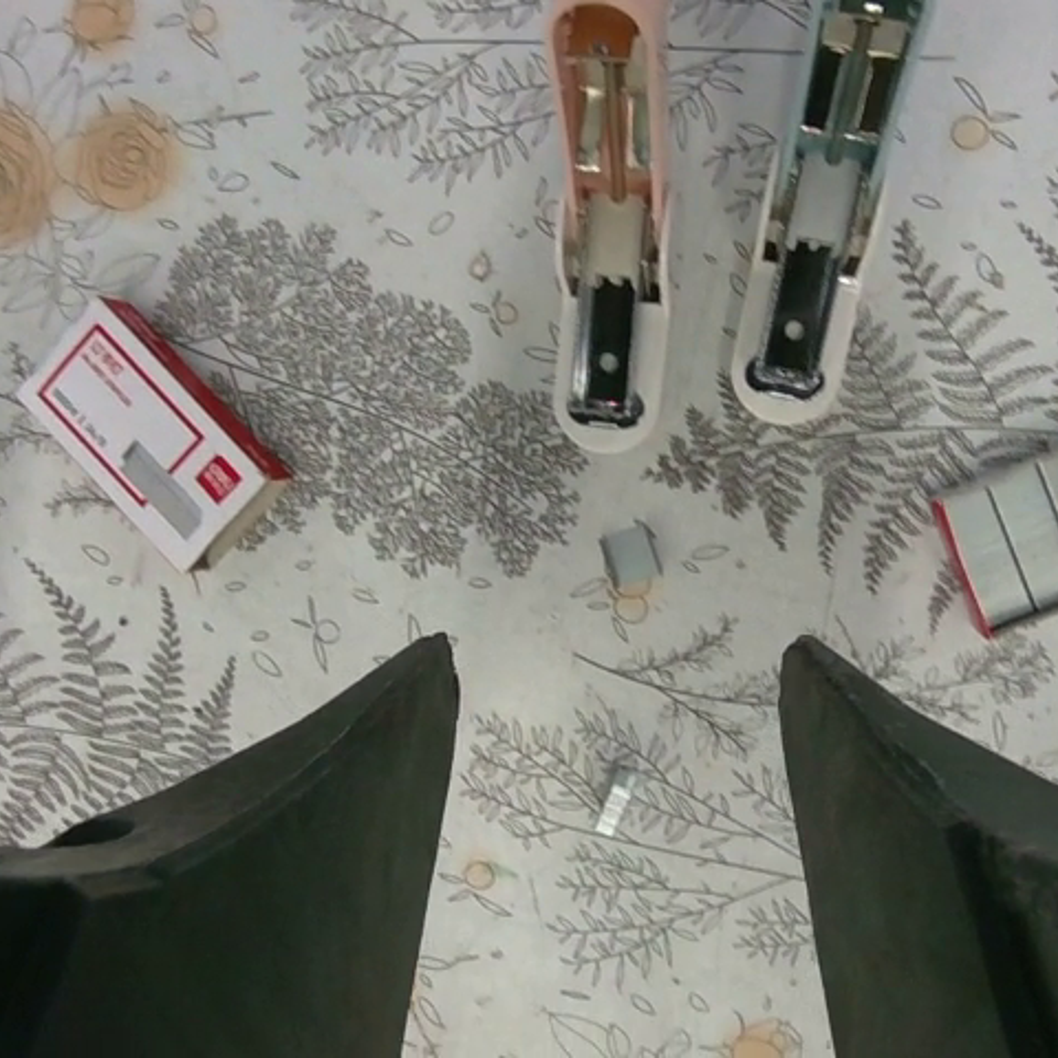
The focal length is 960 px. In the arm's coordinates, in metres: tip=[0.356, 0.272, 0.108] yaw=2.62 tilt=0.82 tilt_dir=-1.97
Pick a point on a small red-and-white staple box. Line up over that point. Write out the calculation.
Small red-and-white staple box: pixel (133, 413)
Where the gripper would land: (672, 585)
Offset right in the picture ≈ -0.140 m
Offset up in the picture ≈ 0.047 m
Picture right, in the arm's axes = (cos(yaw), sin(yaw)) = (cos(2.62), sin(2.62)) = (-0.867, 0.498)
Picture up, in the arm's axes = (-sin(yaw), cos(yaw)) = (-0.498, -0.867)
Move = offset right × picture right + offset up × picture up = -0.140 × (-0.867, 0.498) + 0.047 × (-0.498, -0.867) = (0.098, -0.110) m
Target = tip + move = (0.356, 0.272) + (0.098, -0.110) = (0.454, 0.162) m
Length of the move = √(0.098² + (-0.110)²) = 0.147 m
Already lined up (within 0.02 m)? 0.147 ≥ 0.02, so no
